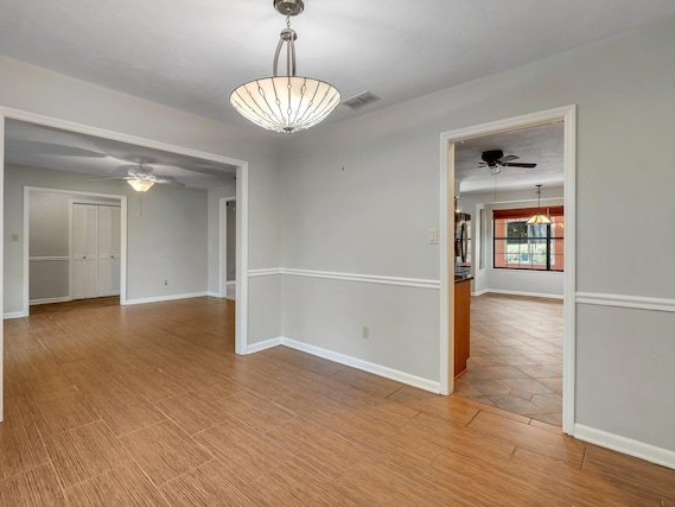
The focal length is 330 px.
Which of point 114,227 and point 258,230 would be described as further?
point 114,227

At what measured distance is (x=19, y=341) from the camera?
4142 mm

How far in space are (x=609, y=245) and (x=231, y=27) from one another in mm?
2659

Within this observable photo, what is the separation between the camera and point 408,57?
2.25 m

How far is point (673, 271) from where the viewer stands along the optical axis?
1885 mm

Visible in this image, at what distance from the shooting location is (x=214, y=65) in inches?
92.9

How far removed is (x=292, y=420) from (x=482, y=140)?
354 centimetres

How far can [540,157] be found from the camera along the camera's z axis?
4723 mm

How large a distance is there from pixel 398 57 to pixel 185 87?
1707mm

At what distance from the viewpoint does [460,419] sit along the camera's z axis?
2379 millimetres

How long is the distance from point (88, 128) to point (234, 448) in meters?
2.63

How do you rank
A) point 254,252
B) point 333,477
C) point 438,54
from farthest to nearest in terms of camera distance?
1. point 254,252
2. point 438,54
3. point 333,477

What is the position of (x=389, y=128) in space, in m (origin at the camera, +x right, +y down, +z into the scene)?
(0.49, -1.17, 3.08)

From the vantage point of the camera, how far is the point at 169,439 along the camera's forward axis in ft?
6.94

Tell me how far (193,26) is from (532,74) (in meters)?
2.25

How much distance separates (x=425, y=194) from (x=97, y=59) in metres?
2.63

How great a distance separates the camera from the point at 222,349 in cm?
391

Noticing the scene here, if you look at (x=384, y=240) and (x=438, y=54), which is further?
(x=384, y=240)

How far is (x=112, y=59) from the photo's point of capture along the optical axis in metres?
2.28

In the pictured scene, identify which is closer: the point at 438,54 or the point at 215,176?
the point at 438,54

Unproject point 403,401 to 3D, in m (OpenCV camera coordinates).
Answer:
(0.54, 1.20, 2.65)

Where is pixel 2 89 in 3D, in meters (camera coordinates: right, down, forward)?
(-2.30, -1.12, 2.26)

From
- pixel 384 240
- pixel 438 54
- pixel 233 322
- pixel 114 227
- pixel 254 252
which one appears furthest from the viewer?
pixel 114 227
